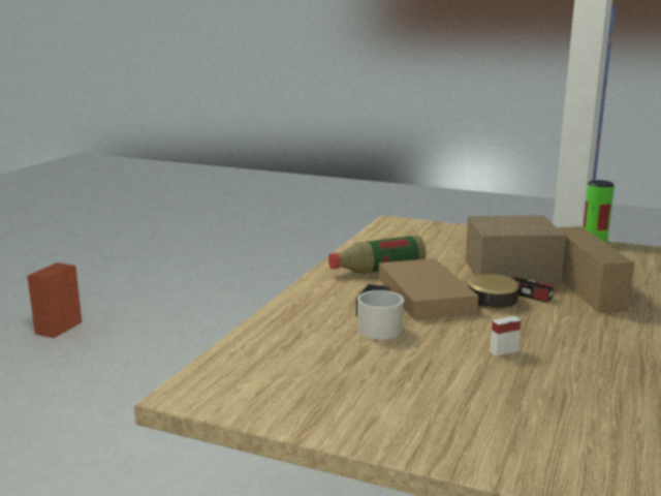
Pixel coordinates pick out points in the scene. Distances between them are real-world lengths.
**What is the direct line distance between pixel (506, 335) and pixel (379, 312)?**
7.4 inches

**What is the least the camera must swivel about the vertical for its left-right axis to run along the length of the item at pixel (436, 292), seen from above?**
76°

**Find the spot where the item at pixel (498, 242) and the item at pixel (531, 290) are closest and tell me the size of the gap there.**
0.9 inches

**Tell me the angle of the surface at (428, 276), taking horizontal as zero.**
0°

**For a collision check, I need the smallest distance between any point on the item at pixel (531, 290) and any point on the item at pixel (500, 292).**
0.2 inches

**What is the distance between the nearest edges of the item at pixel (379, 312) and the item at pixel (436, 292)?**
1.3 inches

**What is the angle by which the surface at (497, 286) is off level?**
2°

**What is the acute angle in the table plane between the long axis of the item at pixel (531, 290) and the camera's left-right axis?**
38°

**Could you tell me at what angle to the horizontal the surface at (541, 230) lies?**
1°

